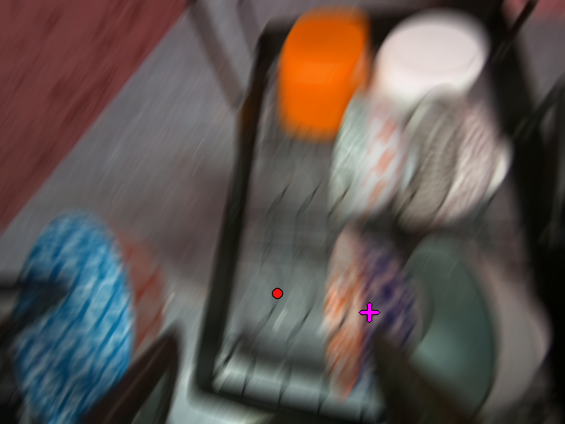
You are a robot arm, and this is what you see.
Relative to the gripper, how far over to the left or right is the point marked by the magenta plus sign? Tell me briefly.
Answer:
About 6.0 cm to the right, I think.
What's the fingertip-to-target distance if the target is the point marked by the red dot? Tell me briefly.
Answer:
17.6 cm.
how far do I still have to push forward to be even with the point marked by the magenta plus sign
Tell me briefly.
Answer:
About 3.8 cm, forward only.
